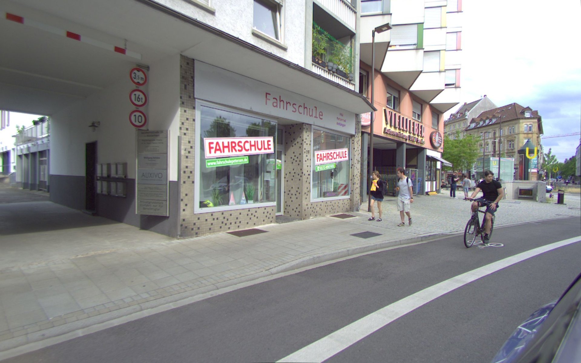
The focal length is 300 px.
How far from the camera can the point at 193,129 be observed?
6483mm

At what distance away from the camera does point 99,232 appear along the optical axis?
22.1 feet

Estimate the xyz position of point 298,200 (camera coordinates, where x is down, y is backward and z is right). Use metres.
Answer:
(0.67, -9.55, 0.38)

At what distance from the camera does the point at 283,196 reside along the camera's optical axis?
9.87 meters

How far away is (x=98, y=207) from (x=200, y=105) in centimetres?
565

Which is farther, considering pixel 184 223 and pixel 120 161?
pixel 120 161

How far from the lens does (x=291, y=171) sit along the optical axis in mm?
9716

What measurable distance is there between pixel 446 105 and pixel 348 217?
62.9ft

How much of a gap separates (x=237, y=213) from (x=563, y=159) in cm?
5349

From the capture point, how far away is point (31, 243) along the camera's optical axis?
5.73 metres

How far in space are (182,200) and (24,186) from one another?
82.9ft

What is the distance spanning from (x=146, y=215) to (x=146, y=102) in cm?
261

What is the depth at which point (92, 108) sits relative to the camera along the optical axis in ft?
32.7

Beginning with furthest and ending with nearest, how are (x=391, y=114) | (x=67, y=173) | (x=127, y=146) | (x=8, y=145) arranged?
1. (x=8, y=145)
2. (x=391, y=114)
3. (x=67, y=173)
4. (x=127, y=146)

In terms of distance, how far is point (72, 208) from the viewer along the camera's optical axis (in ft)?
36.6

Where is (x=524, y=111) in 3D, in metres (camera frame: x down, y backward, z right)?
(-14.83, -69.66, 55.28)

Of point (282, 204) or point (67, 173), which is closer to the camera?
point (282, 204)

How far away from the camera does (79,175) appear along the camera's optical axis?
10.9 m

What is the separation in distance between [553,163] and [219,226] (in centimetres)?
5387

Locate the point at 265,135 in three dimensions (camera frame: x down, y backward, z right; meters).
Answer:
(-1.12, -8.26, -0.58)

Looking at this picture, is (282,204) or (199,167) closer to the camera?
(199,167)

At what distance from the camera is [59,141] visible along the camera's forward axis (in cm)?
1283

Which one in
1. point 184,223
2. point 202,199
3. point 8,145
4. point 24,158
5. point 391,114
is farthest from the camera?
point 8,145
